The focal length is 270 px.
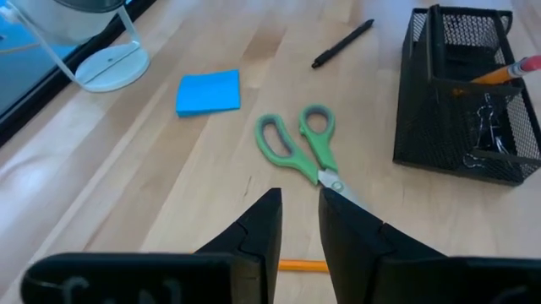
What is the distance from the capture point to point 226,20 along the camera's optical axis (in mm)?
468

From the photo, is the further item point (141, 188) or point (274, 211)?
point (141, 188)

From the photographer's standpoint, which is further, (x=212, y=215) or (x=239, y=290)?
(x=212, y=215)

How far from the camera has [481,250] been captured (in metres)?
0.208

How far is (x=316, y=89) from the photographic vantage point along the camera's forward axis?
339 millimetres

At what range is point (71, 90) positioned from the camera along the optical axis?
1.267 ft

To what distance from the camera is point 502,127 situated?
0.776ft

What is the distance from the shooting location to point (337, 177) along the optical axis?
0.253 m

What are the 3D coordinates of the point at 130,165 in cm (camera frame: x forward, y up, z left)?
(29.1, -1.2, 15.2)

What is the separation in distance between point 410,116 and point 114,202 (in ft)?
0.941

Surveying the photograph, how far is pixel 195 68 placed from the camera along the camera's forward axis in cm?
38.9

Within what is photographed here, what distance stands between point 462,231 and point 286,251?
142 mm

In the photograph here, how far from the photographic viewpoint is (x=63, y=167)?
299 mm

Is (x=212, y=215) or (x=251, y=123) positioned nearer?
(x=212, y=215)

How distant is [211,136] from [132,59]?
204 millimetres

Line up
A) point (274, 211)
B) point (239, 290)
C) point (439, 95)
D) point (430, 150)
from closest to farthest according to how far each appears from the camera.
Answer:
1. point (239, 290)
2. point (274, 211)
3. point (439, 95)
4. point (430, 150)

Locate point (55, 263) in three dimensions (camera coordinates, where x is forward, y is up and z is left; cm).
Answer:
(3.6, -1.4, 2.9)

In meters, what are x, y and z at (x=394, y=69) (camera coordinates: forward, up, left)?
(0.347, 0.109, -0.155)

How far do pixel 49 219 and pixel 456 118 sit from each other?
0.373m

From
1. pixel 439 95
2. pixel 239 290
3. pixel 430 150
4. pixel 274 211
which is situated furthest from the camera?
pixel 430 150

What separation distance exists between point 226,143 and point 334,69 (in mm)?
174

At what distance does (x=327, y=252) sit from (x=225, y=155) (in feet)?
0.686

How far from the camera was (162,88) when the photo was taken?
370 millimetres
